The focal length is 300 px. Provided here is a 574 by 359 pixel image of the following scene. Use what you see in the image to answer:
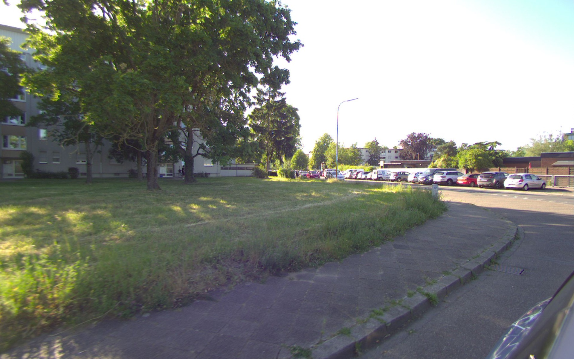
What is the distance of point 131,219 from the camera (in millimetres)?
7104

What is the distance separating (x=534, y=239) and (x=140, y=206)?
10.5 meters

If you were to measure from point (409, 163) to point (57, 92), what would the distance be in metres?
56.2

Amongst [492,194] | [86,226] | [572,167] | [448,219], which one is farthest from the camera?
[572,167]

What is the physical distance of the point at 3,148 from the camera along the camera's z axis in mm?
33017

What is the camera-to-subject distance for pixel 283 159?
48258mm

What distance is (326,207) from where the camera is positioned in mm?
9322

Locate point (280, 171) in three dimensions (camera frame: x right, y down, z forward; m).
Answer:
(-0.40, -0.86, 53.41)

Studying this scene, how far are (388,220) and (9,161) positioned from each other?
42667 mm

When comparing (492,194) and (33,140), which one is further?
(33,140)

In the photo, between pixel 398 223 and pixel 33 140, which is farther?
pixel 33 140

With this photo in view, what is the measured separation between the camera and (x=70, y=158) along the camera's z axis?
3670 cm

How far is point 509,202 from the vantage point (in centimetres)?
1429

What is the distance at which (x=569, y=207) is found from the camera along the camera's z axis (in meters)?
12.2

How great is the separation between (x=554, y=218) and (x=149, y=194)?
49.5ft

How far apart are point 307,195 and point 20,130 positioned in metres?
37.6

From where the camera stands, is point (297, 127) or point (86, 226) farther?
point (297, 127)

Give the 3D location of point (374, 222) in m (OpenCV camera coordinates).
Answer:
(2.10, 1.02, 6.82)

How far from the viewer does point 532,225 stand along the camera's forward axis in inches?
336

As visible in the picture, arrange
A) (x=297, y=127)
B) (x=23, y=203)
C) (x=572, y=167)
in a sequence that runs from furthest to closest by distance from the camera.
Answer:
1. (x=297, y=127)
2. (x=572, y=167)
3. (x=23, y=203)

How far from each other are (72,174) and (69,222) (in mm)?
32442

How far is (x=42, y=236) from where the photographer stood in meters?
5.41

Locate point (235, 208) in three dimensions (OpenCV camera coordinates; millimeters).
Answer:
(-1458, 947, 8980)
